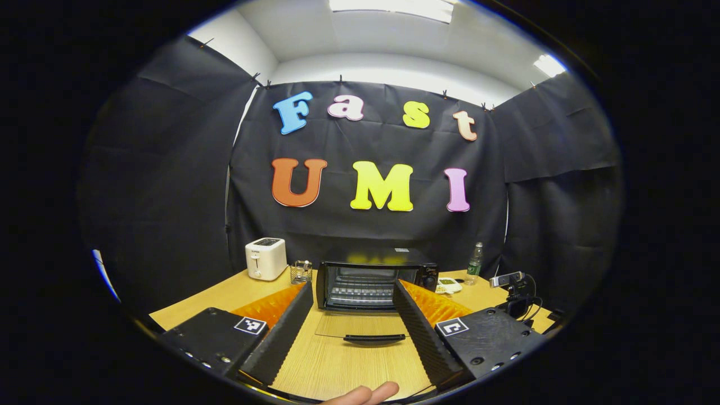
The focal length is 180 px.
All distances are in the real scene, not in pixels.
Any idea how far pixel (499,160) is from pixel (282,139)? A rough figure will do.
54 in

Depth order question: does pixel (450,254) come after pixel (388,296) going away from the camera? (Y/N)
Y

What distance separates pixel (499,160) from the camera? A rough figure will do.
35 in

